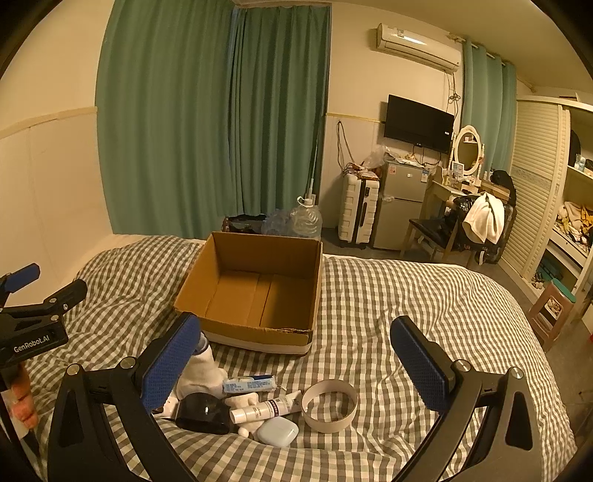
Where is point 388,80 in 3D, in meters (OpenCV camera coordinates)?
(0.894, -1.587, 1.597)

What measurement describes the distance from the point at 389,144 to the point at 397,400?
220.8 centimetres

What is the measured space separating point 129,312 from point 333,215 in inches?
85.16

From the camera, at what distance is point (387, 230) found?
195.2cm

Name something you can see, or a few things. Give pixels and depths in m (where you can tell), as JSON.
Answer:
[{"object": "white sock", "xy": [202, 371], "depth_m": 0.267}, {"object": "blue-white packet", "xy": [250, 384], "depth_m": 0.282}, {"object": "white tube", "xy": [267, 408], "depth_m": 0.253}, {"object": "small fridge", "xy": [402, 204], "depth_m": 1.819}, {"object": "white suitcase", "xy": [358, 211], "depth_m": 1.896}, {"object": "pale case", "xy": [278, 430]}]

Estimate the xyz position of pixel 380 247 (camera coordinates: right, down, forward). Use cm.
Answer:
(80.4, 0.2, 204.0)

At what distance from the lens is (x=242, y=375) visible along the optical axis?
1.041 feet

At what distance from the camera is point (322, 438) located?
22.5 cm

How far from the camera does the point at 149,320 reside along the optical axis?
1.171 feet

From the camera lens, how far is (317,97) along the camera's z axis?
1.745 meters

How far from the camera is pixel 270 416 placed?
0.813 feet

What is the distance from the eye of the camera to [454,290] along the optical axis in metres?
0.437

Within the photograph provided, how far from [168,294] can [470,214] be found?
1.426 metres

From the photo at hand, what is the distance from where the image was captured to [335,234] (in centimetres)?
218.4

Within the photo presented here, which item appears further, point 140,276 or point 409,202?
point 409,202

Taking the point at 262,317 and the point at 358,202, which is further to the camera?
the point at 358,202

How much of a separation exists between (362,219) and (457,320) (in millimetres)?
1605

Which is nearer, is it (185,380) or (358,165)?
(185,380)
